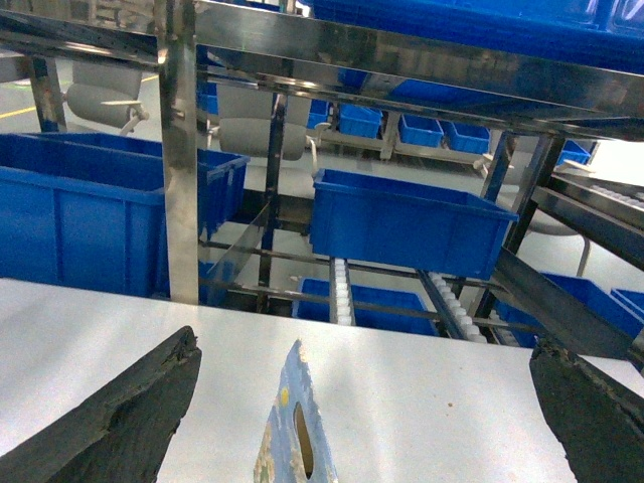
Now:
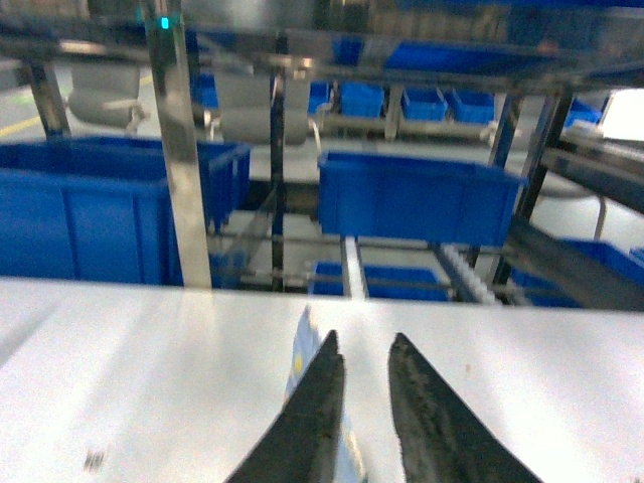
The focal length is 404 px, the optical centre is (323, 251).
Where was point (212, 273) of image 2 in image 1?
[200, 286]
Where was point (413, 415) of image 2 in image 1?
on the gripper
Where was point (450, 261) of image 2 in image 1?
[437, 290]
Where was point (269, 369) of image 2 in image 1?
[250, 392]
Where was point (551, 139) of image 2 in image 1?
[543, 178]
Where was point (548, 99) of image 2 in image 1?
[542, 139]
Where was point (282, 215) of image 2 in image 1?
[273, 230]
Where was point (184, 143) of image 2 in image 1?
[185, 156]
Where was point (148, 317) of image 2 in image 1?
[130, 328]
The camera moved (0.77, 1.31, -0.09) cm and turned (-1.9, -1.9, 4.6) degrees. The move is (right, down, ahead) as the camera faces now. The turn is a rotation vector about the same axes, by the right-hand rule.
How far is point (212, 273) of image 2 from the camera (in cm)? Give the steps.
Same point in image 1: (200, 286)
Lens distortion: small
Without the rotation = (200, 286) rotated by (1.9, 1.9, -4.6) degrees = (217, 281)
Shift in y = 281 − 273 = 8 px, too small to triangulate
Depth by eye ≈ 53.1 cm
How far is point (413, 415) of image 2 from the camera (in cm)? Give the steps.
Same point in image 1: it moves with the camera, so can't triangulate
Depth by eye ≈ 7.4 cm
